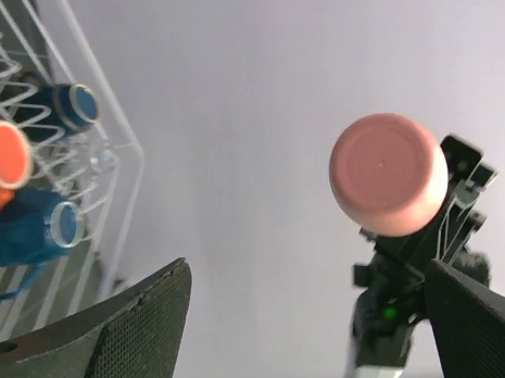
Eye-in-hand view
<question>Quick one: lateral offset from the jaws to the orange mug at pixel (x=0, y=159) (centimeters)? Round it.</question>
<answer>26 cm left</answer>
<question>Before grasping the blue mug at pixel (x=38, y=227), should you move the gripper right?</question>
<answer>no</answer>
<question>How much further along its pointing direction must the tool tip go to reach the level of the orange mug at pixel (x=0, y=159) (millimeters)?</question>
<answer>approximately 180 mm</answer>
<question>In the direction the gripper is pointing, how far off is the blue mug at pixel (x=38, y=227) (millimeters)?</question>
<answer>approximately 164 mm</answer>
